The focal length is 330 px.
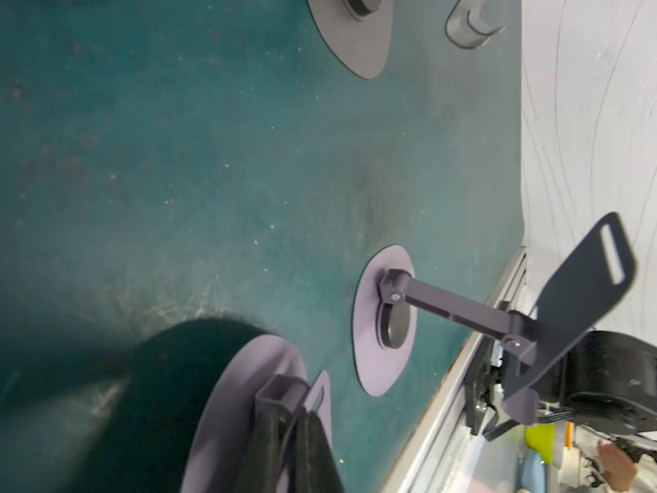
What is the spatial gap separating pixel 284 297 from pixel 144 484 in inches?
2.82

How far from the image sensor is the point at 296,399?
0.095 meters

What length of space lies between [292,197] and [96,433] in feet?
0.314

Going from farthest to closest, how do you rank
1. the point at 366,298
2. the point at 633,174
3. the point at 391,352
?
the point at 633,174 > the point at 391,352 > the point at 366,298

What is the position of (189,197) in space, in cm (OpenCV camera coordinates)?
(-4.3, -1.4, 9.7)

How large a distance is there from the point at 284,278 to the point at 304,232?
21 millimetres

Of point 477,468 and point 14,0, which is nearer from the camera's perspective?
point 14,0

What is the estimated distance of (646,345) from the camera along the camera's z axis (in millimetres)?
357

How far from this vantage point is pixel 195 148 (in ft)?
0.322

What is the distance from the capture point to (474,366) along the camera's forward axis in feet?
1.233

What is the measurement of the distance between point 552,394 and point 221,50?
44.3 centimetres

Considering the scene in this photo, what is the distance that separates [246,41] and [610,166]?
0.659 meters

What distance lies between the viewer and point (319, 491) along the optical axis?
6.6cm

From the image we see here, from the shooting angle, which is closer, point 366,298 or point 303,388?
point 303,388

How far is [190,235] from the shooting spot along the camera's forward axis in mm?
98

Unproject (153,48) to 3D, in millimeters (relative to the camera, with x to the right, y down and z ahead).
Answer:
(-49, -52, 86)

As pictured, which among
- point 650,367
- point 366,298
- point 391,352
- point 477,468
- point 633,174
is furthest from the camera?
point 633,174

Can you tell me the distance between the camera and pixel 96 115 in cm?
7.5

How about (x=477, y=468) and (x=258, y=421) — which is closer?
(x=258, y=421)

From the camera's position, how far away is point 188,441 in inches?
3.96

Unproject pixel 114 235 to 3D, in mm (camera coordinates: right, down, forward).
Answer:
(-56, -3, 80)

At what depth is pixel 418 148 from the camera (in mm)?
237

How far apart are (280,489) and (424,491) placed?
0.840 ft
